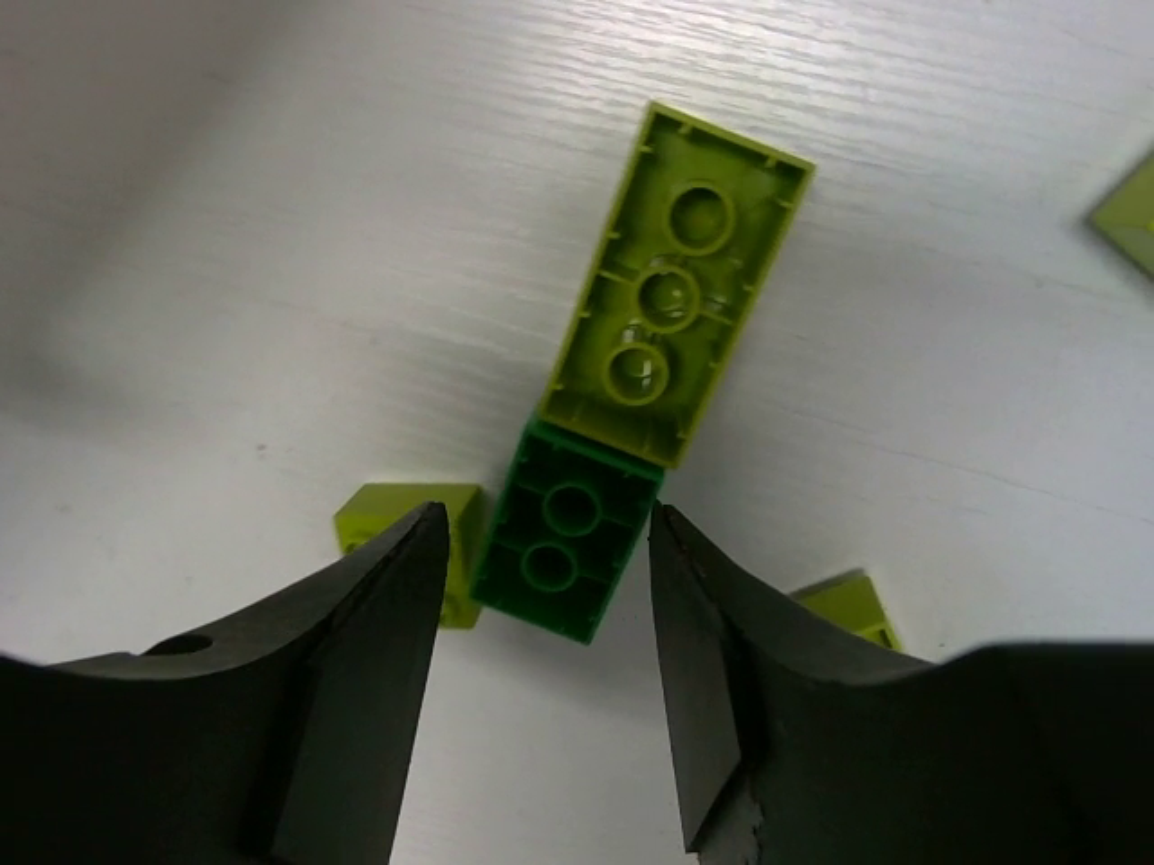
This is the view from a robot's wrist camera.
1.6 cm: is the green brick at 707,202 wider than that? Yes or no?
yes
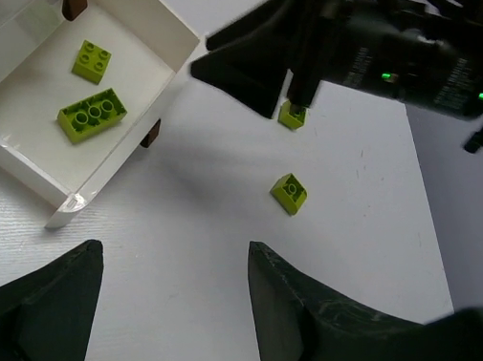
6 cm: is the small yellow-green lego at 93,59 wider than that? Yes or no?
no
